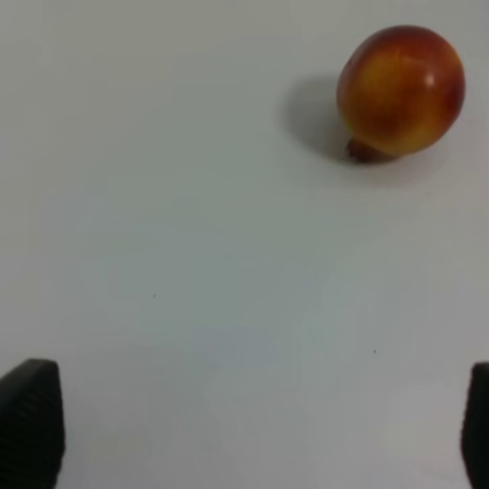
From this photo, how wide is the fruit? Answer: It measures about 7.4 cm.
